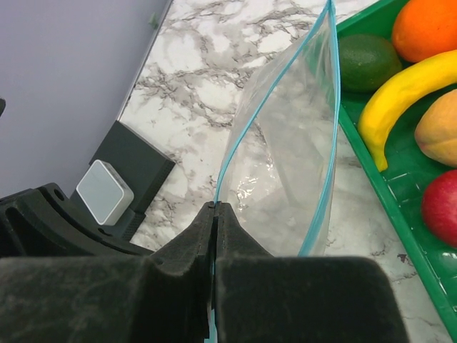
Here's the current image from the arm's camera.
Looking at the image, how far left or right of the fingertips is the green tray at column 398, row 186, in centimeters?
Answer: 20 centimeters right to line up with the green tray at column 398, row 186.
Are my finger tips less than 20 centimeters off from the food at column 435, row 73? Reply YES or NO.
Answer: NO
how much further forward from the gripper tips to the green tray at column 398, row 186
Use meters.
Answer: 0.11 meters from the fingertips.
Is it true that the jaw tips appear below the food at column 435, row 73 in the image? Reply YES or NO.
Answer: YES.
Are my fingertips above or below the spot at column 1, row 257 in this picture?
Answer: The fingertips appear above the spot at column 1, row 257 in the picture.
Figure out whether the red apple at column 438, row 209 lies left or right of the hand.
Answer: Looks like right.
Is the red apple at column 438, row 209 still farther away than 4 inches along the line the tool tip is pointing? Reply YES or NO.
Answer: NO
